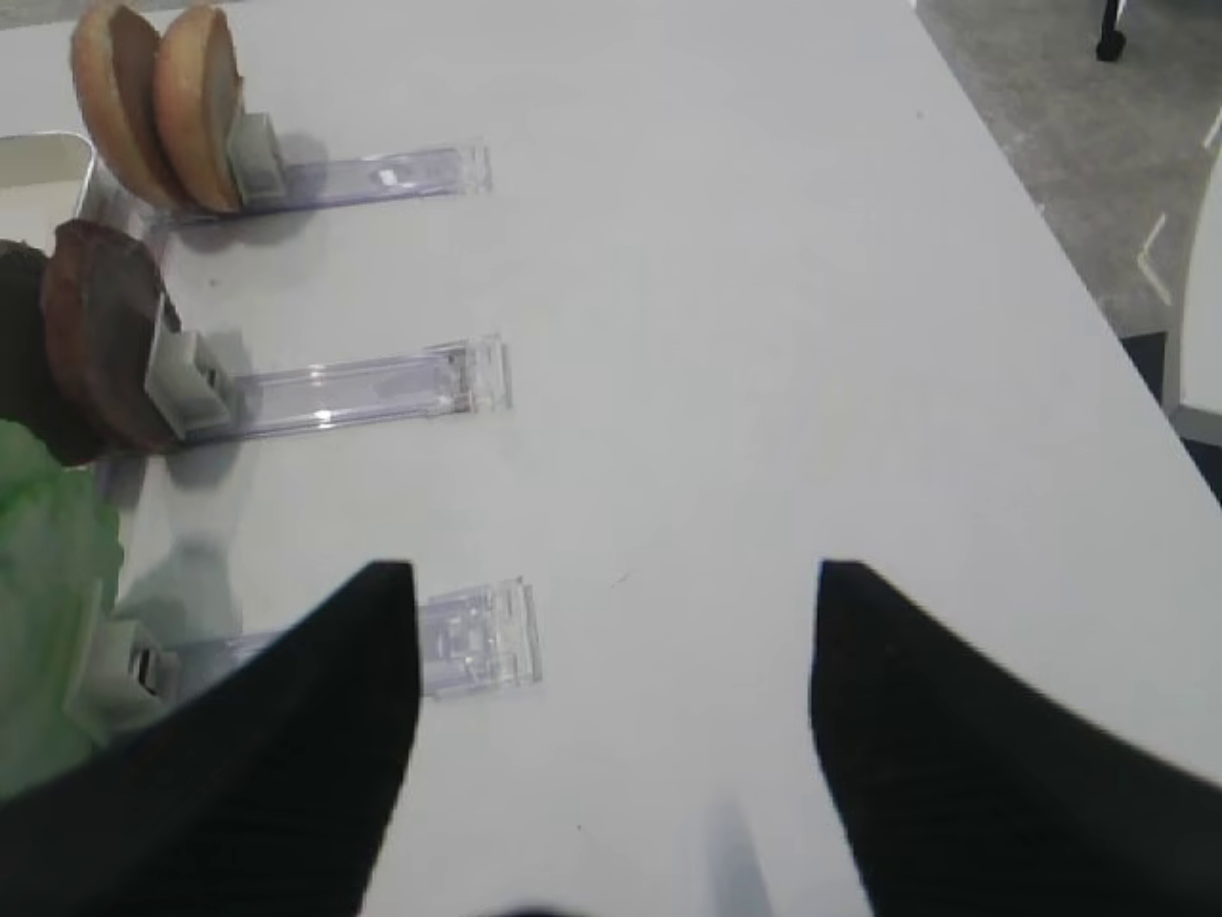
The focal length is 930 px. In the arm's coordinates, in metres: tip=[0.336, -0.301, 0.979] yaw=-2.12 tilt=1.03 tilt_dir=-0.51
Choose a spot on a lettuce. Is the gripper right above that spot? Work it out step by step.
Lettuce: pixel (48, 593)
Spot straight below the gripper: below the picture
Error right in the picture ≈ -0.161 m
Error up in the picture ≈ 0.074 m
Picture right, in the arm's axes = (cos(yaw), sin(yaw)) = (cos(-2.12), sin(-2.12)) = (-0.522, -0.853)
Picture up, in the arm's axes = (-sin(yaw), cos(yaw)) = (0.853, -0.522)
Move = error right × picture right + error up × picture up = -0.161 × (-0.522, -0.853) + 0.074 × (0.853, -0.522) = (0.147, 0.099) m
New position = tip + move = (0.336, -0.301) + (0.147, 0.099) = (0.483, -0.202) m
Distance to move = √(0.147² + 0.099²) = 0.177 m
Lined up (within 0.02 m)? 0.177 ≥ 0.02, so no
